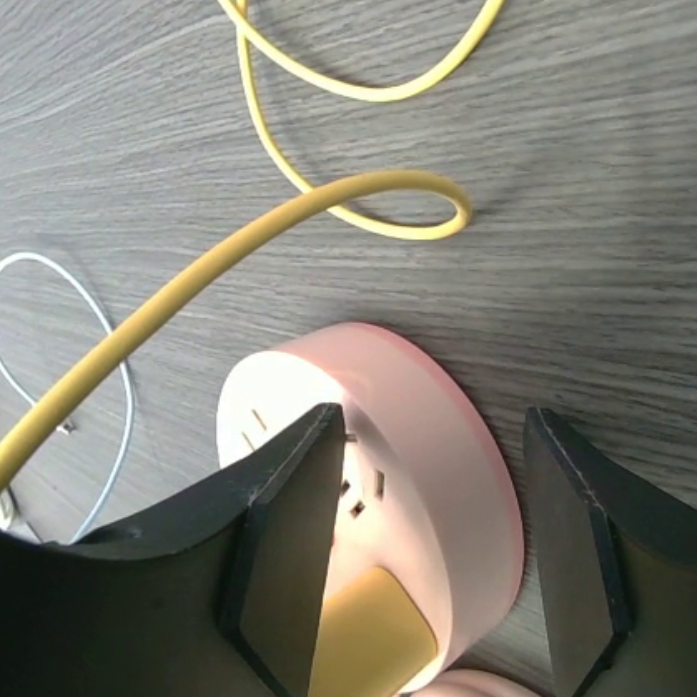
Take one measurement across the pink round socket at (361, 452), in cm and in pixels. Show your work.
Real size ≈ 8.9 cm
Opposite edges: (278, 348), (497, 622)
Apparent size = sqrt((497 - 278)^2 + (622 - 348)^2) = 351 px
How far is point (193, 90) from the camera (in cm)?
21.3
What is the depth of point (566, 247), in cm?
13.4
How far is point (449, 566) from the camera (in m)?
0.144
